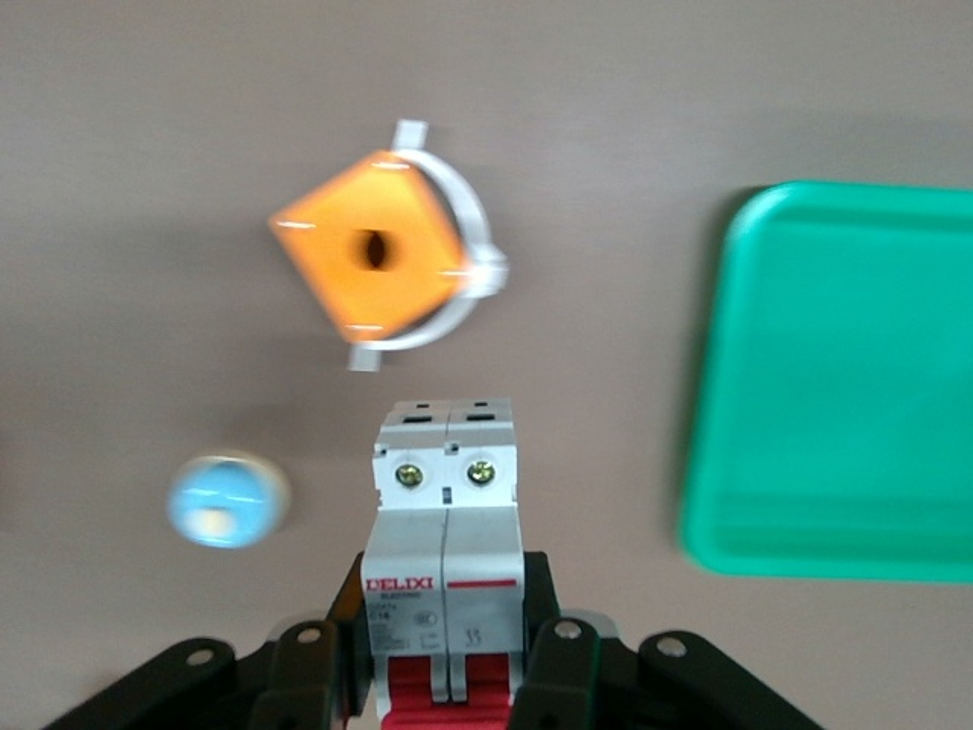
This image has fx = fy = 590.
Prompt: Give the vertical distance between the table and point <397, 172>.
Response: 0.064 m

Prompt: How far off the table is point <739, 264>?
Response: 0.024 m

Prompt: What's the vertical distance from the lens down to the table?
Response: 0.374 m

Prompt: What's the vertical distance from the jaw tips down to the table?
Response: 0.232 m

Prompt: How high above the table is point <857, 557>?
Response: 0.024 m

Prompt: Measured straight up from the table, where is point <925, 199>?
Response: 0.029 m

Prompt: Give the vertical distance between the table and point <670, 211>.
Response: 0.000 m

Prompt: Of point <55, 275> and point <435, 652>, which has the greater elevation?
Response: point <435, 652>

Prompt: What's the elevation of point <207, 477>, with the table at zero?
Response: 0.027 m

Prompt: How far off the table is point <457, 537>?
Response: 0.253 m

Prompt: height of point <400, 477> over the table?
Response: 0.240 m

